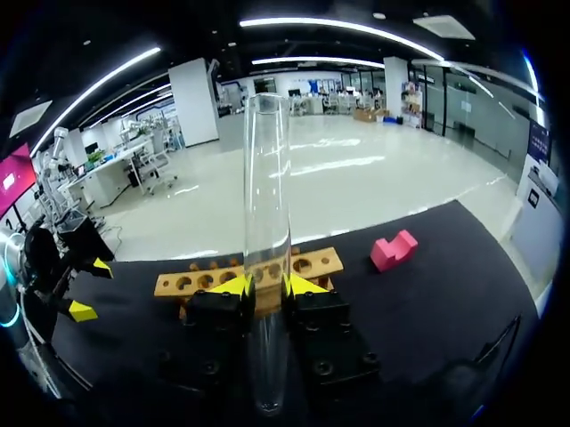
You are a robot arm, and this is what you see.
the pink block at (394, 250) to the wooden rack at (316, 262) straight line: 0.16 metres
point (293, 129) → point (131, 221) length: 4.00 metres
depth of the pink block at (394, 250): 0.26 metres
